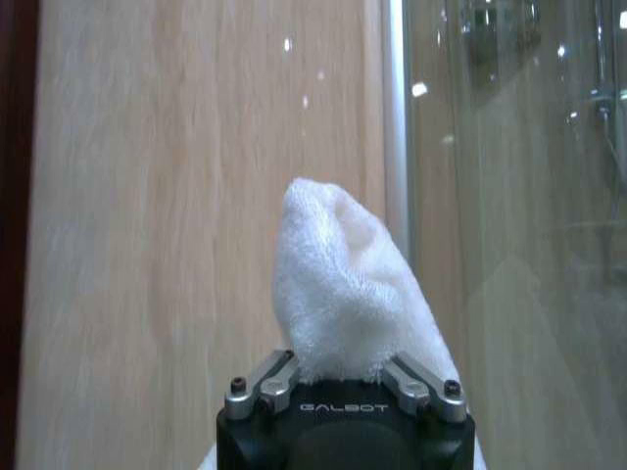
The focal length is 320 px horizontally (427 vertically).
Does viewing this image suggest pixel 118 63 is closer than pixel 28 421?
No

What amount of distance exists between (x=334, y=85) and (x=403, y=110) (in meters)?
0.176

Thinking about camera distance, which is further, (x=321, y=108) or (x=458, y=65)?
(x=458, y=65)

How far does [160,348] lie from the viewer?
25.1cm

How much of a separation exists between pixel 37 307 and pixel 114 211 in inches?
2.52

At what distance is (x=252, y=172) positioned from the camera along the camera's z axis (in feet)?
1.102

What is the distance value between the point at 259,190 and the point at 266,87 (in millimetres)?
92

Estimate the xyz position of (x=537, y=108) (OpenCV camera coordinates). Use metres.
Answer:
(0.317, -0.140, 0.457)

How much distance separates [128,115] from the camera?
9.66 inches

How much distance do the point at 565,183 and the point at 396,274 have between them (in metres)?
0.400

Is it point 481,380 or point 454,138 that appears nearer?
point 481,380

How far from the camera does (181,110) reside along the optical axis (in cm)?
28.0

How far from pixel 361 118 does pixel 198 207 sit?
32.7cm

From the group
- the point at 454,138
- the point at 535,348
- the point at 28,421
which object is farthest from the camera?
the point at 454,138

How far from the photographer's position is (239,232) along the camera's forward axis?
1.043 feet

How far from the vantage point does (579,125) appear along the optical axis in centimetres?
43.7

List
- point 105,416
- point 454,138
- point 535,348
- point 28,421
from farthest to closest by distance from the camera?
point 454,138 → point 535,348 → point 105,416 → point 28,421

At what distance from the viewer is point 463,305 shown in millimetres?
508

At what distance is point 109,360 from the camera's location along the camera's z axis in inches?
8.80

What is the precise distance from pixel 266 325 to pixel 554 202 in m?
0.405

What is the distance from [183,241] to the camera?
272 millimetres

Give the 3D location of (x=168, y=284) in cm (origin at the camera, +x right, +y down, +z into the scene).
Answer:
(-12.2, 2.8, 26.0)

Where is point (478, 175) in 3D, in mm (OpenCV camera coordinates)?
(245, -71, 483)
